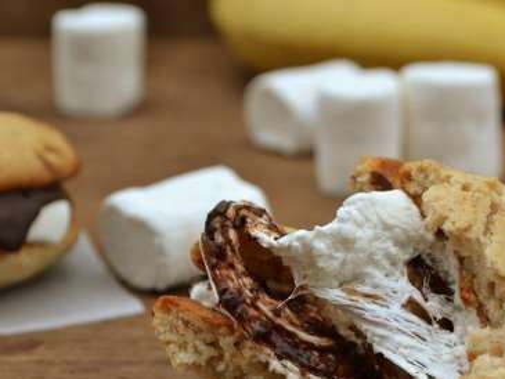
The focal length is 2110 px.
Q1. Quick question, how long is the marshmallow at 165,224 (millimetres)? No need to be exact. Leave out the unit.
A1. 29

